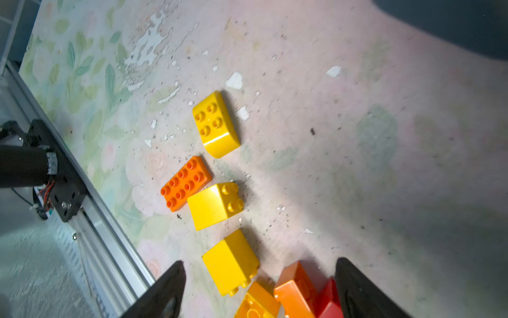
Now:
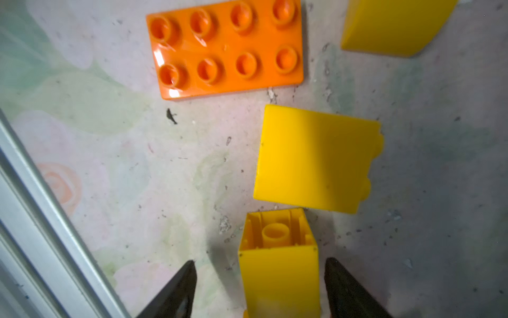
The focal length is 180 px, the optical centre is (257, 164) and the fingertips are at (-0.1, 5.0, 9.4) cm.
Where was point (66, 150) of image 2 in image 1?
[152, 251]
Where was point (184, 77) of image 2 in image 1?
[174, 201]
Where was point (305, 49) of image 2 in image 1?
[207, 167]
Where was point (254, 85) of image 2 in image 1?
[193, 190]
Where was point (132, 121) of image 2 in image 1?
[168, 226]
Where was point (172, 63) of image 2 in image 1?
[169, 199]
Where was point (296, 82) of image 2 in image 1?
[206, 180]
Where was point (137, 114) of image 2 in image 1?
[169, 222]
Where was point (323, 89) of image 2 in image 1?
[220, 174]
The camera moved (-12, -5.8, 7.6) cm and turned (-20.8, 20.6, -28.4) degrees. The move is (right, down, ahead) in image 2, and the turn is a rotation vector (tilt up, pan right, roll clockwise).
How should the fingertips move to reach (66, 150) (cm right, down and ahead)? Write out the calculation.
In image 1: (152, 251)
Lens distortion: small, but non-square pixels can throw off triangulation
Depth ≈ 9.8 cm
Right of the camera = (x - centre x) × depth / focal length = (66 - 257) × 9.8 / 180 = -10.4 cm
Down from the camera = (y - centre y) × depth / focal length = (150 - 164) × 9.8 / 180 = -0.8 cm
Offset = (right, down, depth) - fingertips = (-10.4, -0.8, 9.8) - (-0.1, 5.0, 9.4) = (-10.3, -5.8, 0.4) cm
Between the fingers? no
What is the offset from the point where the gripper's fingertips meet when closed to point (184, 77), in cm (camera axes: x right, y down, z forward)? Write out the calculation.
In image 1: (174, 201)
Lens distortion: small
Without the rotation = (174, 201) rotated by (20.8, -20.6, 28.4) degrees = (78, 58)
Shift in x = 78 - 184 = -106 px
Pixels from centre = 78 - 257 = -179 px
Depth = (focal length × move right - pixels from centre × move ahead) / shift = (180 × (-12) - (-179) × 7.6) / (-106) = (-2160 - (-1360.4)) / (-106) = -799.6 / (-106) = 7.5 cm
Right of the camera ≈ -3.1 cm
Down from the camera ≈ -3.4 cm
Offset = (right, down, depth) - fingertips = (-3.1, -3.4, 7.5) - (-0.1, 5.0, 9.4) = (-3.0, -8.4, -1.9) cm
Between the fingers? no
